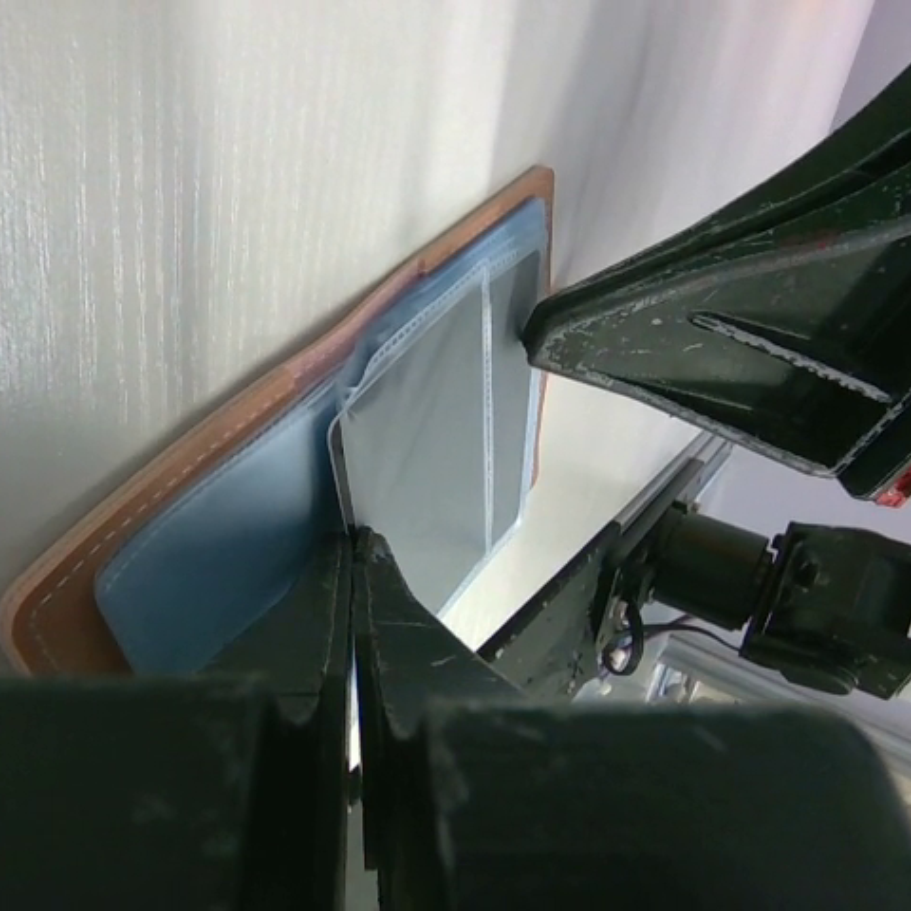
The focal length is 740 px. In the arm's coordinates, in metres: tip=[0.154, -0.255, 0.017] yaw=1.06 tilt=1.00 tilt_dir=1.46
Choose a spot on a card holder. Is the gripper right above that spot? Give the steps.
Card holder: pixel (198, 545)
Where the gripper would land: (319, 537)
Error right in the picture ≈ -0.037 m
Error up in the picture ≈ 0.024 m
Picture right, in the arm's axes = (cos(yaw), sin(yaw)) = (cos(1.06), sin(1.06)) = (0.489, 0.872)
Picture up, in the arm's axes = (-sin(yaw), cos(yaw)) = (-0.872, 0.489)
Move = error right × picture right + error up × picture up = -0.037 × (0.489, 0.872) + 0.024 × (-0.872, 0.489) = (-0.039, -0.021) m
Goal = tip + move = (0.154, -0.255) + (-0.039, -0.021) = (0.115, -0.276) m
Length of the move = √((-0.039)² + (-0.021)²) = 0.044 m
Lined up (within 0.02 m)? 0.044 ≥ 0.02, so no
